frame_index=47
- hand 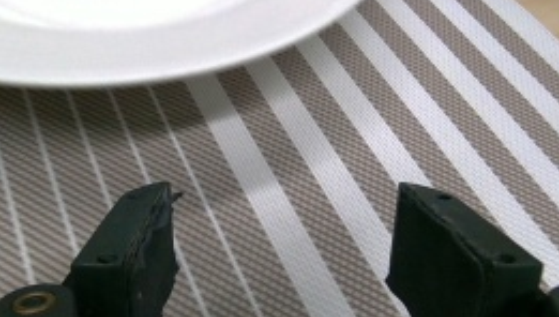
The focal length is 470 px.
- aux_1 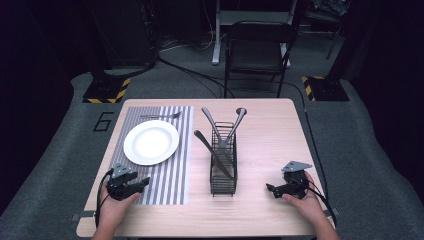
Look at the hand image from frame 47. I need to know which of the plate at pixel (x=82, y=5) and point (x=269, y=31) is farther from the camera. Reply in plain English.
Looks like the plate at pixel (x=82, y=5).
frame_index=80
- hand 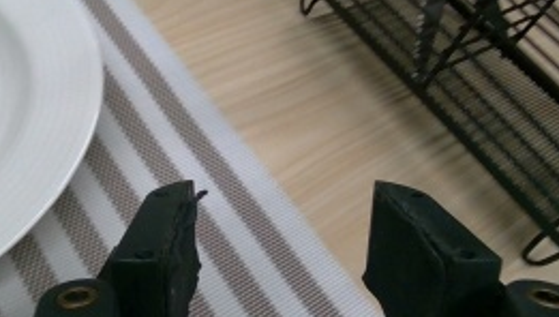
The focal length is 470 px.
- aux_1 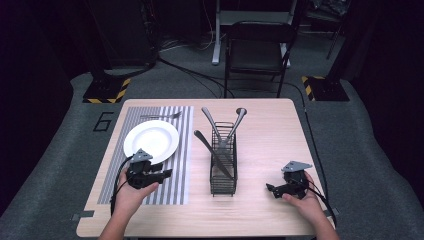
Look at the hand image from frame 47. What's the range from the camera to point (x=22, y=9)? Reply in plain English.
Estimated at 0.163 m.
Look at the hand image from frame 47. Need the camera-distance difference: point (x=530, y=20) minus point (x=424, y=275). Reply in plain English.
Point (x=530, y=20) sits 0.118 m further back.
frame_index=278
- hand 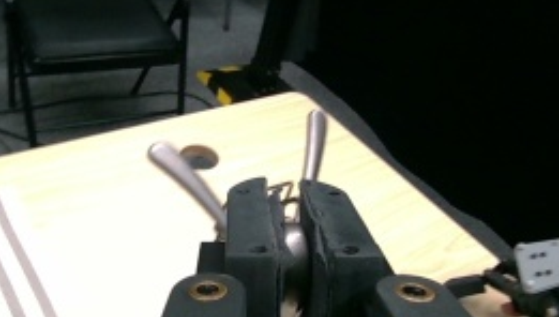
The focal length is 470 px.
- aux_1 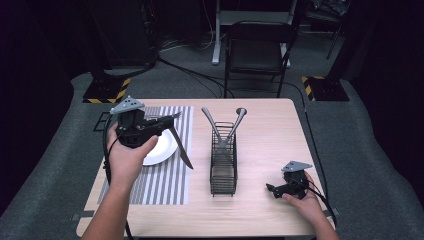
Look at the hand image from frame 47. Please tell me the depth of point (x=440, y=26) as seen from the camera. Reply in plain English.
0.197 m.
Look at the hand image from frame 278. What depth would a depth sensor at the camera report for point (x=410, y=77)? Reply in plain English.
About 1.463 m.
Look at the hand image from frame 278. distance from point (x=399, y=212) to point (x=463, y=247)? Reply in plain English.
Just about 0.087 m.
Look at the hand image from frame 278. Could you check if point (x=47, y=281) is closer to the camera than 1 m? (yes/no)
Yes
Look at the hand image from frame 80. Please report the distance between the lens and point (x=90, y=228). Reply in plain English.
Somewhere near 0.188 m.
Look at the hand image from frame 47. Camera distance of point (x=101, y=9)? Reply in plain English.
Close to 0.169 m.
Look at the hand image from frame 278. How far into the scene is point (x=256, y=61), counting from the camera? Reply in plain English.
The camera is 1.884 m from point (x=256, y=61).
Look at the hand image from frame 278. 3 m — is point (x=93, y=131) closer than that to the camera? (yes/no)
Yes
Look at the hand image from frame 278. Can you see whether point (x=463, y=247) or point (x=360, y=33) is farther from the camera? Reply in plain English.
Point (x=360, y=33) is further.
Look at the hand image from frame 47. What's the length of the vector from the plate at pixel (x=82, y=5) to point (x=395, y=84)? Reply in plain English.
roughly 0.117 m
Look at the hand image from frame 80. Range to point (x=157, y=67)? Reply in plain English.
Maybe 0.247 m.
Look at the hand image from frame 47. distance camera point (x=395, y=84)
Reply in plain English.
Looks like 0.174 m.
